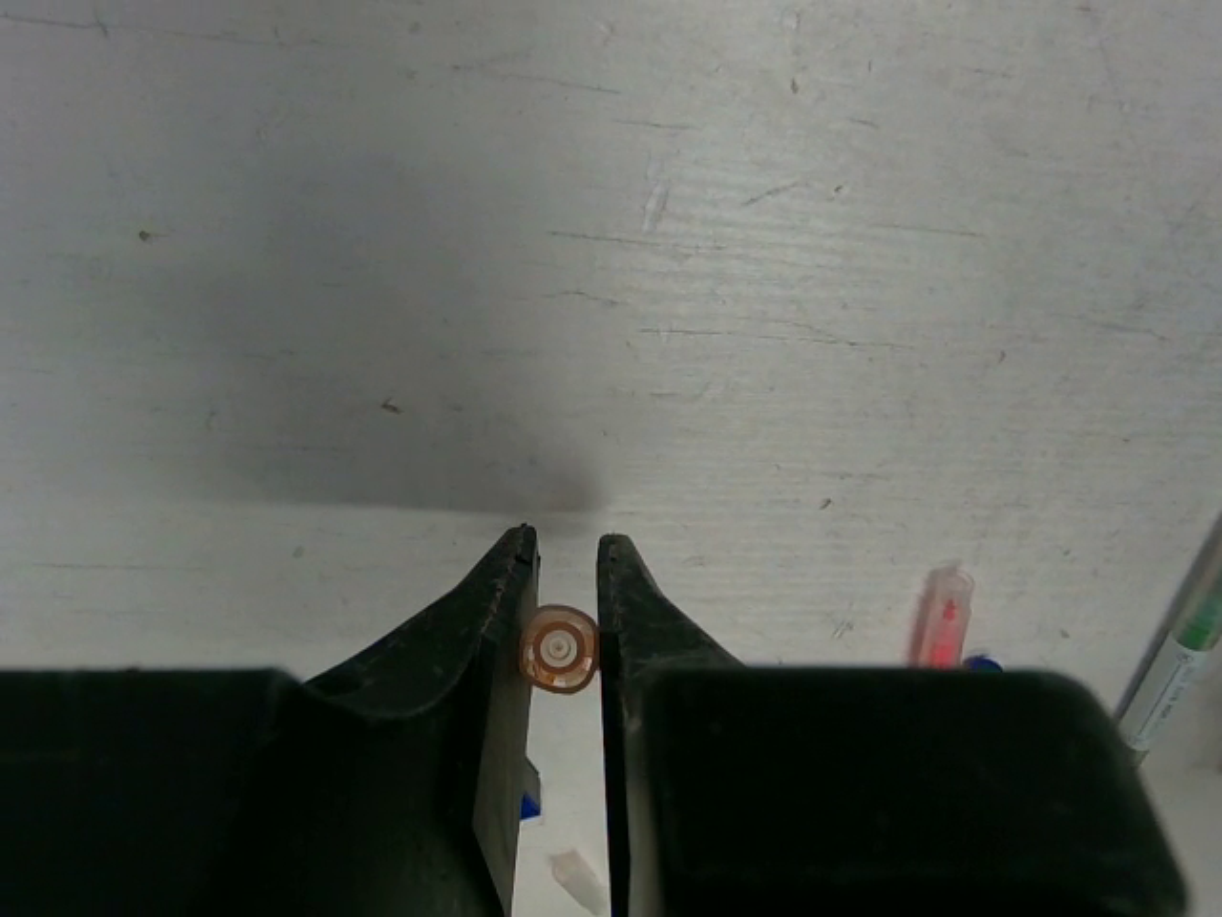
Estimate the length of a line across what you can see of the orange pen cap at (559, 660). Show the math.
True size ≈ 1.4 cm
Edges: (559, 606), (559, 692)
Apparent size = 692 - 606 = 86 px
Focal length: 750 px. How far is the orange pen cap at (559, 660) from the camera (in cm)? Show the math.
Depth = focal length * true size / apparent size = 750 * 1.4 / 86 = 12.2 cm
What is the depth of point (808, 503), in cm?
16.5
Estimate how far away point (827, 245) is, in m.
0.13
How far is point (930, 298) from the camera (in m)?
0.14
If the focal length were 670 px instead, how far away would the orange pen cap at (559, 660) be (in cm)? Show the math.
Depth = focal length * true size / apparent size = 670 * 1.4 / 86 = 10.9 cm
